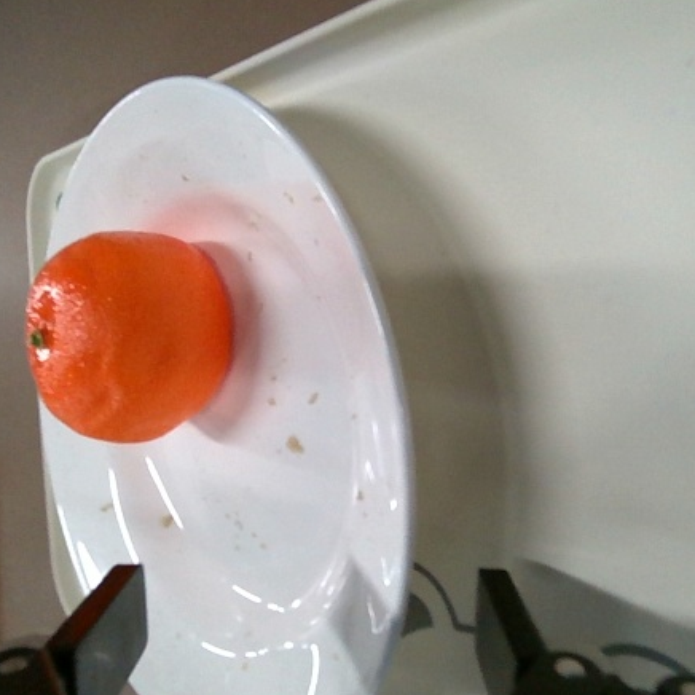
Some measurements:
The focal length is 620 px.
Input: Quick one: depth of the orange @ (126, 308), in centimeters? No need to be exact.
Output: 19 centimeters
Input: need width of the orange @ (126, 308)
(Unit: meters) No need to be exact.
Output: 0.07 meters
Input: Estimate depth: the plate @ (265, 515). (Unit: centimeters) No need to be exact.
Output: 21 centimeters
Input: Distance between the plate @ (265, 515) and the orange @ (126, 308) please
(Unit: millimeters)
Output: 83 millimeters
